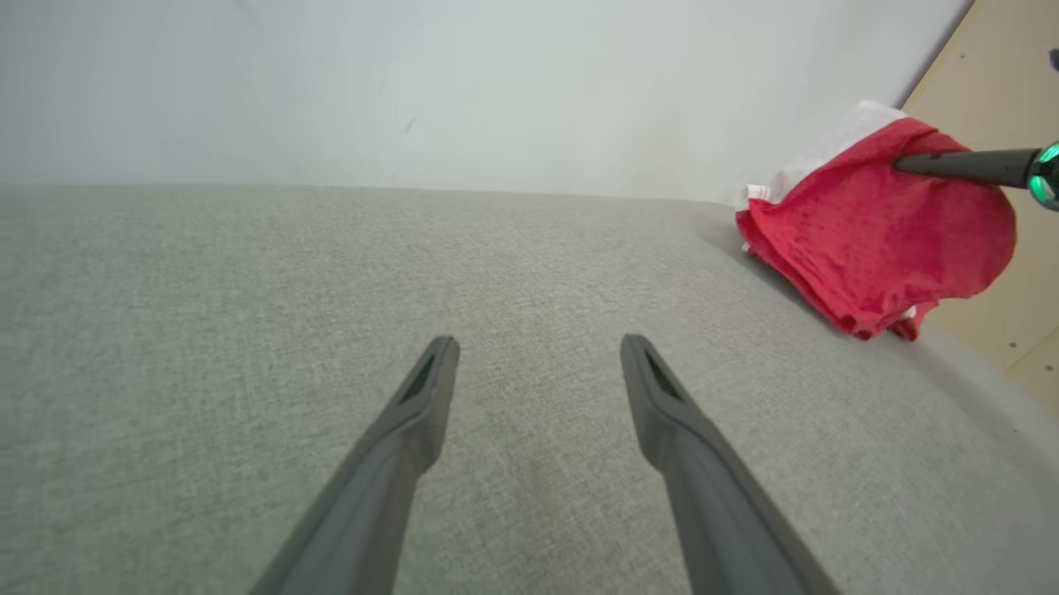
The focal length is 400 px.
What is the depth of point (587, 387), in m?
0.165
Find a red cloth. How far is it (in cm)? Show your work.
Position in the image: (888, 240)
Edges: (832, 159), (935, 305)
Apparent size = sqrt((935 - 832)^2 + (305 - 159)^2) = 179 px
True size ≈ 13.0 cm
Distance = focal length * true size / apparent size = 400 * 13.0 / 179 = 29.1 cm
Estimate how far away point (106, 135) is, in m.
0.333
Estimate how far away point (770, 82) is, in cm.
73.8
